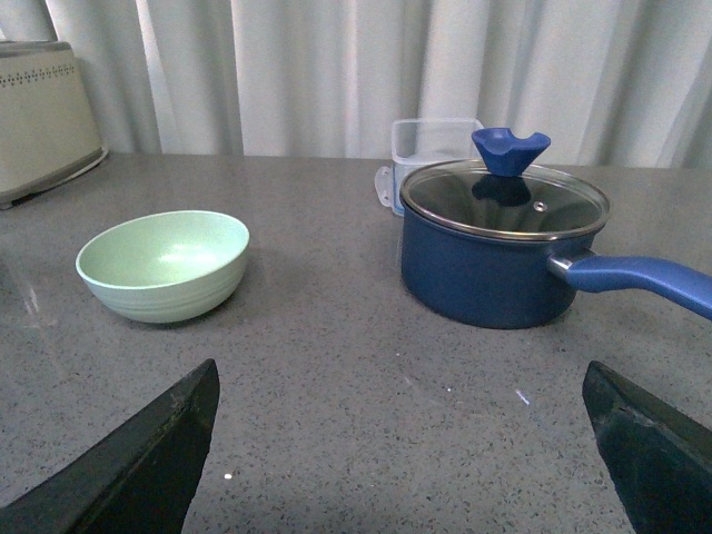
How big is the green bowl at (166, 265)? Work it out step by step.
True size ≈ 12.0 cm
Opposite edges: (84, 281), (247, 254)
Apparent size = √((247 − 84)² + (281 − 254)²) = 165 px
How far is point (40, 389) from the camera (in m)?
0.30
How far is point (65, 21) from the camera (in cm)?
68.3
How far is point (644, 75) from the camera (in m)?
0.70
